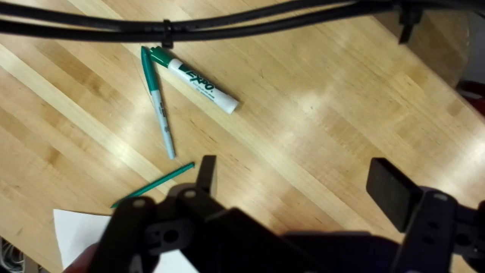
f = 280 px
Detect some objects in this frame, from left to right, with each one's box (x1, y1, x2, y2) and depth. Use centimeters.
- white paper sheet: [53, 209, 198, 273]; 43.0 cm
- green pencil: [111, 162, 195, 208]; 39.1 cm
- green Expo marker: [150, 47, 239, 114]; 32.7 cm

